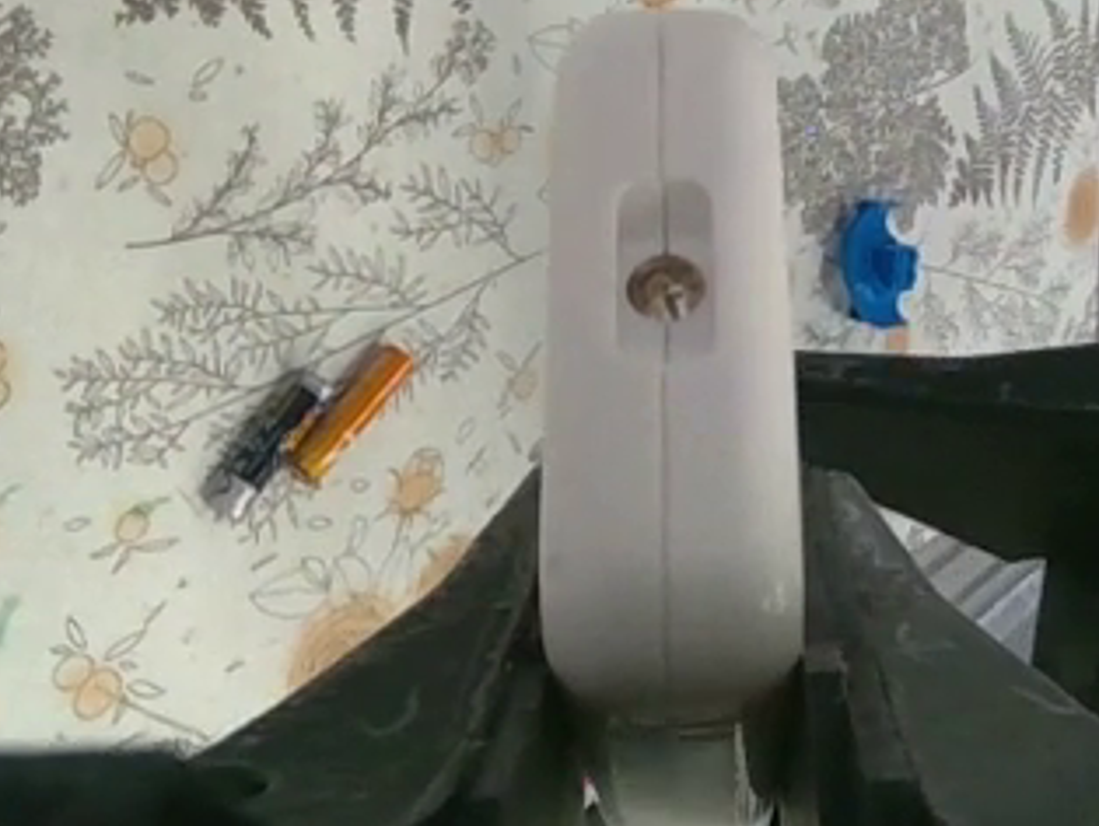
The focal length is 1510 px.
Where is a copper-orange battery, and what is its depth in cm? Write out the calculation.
Pixel: (376, 379)
Edge pixels: (299, 475), (398, 348)
Apparent size = sqrt((398 - 299)^2 + (475 - 348)^2) = 161 px
True size ≈ 4.3 cm
Distance from the camera = focal length * true size / apparent size = 1510 * 4.3 / 161 = 40.3 cm
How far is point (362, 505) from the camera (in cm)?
42.0
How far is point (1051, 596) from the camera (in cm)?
23.2
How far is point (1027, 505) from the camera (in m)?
0.217
